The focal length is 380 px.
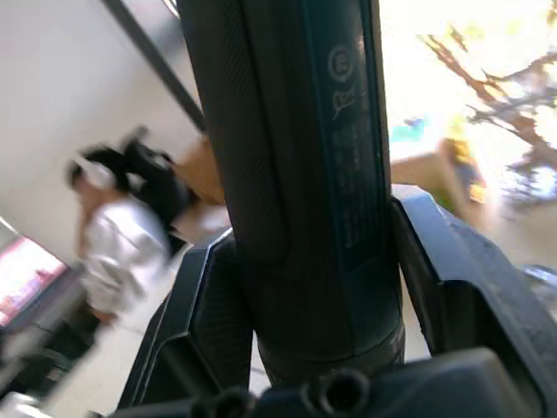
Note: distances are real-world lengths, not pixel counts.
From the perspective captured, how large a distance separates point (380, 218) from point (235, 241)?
1.24 inches

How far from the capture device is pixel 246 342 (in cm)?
7.8

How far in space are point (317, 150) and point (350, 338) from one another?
4.0 centimetres

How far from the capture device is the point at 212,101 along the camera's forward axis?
0.206 ft

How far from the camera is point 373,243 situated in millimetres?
71

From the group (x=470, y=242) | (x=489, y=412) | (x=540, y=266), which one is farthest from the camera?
(x=540, y=266)

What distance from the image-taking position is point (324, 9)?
2.15 inches

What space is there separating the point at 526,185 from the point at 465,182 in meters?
0.049

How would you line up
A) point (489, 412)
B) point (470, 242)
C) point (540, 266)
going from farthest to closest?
point (540, 266) > point (470, 242) > point (489, 412)

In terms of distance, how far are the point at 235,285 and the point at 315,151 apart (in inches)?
1.35

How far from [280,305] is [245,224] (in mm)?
18

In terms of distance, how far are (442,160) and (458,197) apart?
36mm

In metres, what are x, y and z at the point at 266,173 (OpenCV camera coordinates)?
(-0.002, -0.006, 0.063)

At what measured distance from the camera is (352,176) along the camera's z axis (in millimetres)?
65

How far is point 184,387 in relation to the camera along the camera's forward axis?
0.061m

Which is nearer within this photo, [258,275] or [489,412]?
[489,412]

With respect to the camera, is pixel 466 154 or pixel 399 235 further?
pixel 466 154

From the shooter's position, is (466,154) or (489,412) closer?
(489,412)

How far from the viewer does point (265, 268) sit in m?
0.072

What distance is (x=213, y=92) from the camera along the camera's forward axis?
62 millimetres

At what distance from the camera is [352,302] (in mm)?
73

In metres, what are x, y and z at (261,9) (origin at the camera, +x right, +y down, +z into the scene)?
(-0.003, -0.029, 0.054)

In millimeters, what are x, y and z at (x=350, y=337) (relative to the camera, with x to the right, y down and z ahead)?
(15, 26, 77)
